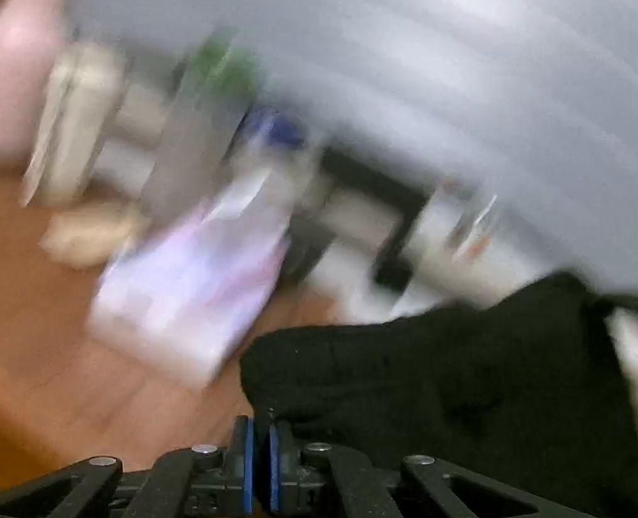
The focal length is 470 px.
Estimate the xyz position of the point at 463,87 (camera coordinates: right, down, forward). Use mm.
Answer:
(196, -232, 581)

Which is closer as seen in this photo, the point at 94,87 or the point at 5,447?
the point at 5,447

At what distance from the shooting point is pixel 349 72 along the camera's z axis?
601 mm

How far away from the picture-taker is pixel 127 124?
1.634ft

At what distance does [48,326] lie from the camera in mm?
242

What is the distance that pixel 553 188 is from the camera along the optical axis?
59.4 cm

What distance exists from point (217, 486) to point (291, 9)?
0.639 meters

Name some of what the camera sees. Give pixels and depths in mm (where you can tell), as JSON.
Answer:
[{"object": "pale purple tissue pack", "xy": [190, 287], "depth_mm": 267}, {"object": "pink jug", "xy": [7, 74], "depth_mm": 398}, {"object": "black garment", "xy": [438, 374]}]

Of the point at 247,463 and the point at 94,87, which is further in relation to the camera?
the point at 94,87

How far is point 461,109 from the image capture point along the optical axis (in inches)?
23.23

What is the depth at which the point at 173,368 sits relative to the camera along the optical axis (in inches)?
10.45

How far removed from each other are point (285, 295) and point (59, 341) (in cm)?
23.4

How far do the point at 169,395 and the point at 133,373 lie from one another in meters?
0.025

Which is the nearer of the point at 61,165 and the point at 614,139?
the point at 61,165

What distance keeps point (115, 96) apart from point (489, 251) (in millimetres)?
463

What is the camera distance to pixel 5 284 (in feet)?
0.833

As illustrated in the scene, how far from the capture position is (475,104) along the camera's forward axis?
58.5cm

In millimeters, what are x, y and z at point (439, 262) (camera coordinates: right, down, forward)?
(140, 2, 536)
